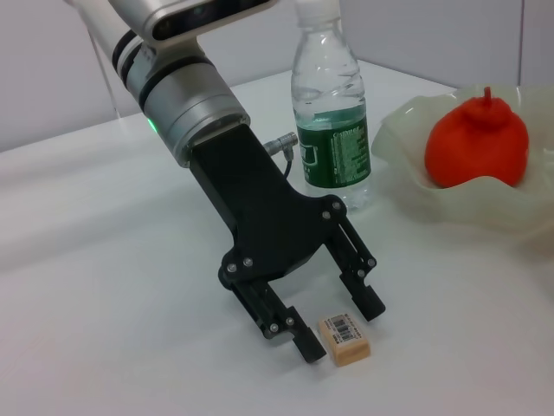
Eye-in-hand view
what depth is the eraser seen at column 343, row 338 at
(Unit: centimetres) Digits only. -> 31.1
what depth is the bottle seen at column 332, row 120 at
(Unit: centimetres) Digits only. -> 41.2
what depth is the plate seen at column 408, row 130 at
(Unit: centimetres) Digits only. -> 49.1
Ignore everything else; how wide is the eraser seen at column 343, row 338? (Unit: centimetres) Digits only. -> 2.2
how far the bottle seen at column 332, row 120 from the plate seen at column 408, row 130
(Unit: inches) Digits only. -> 4.4
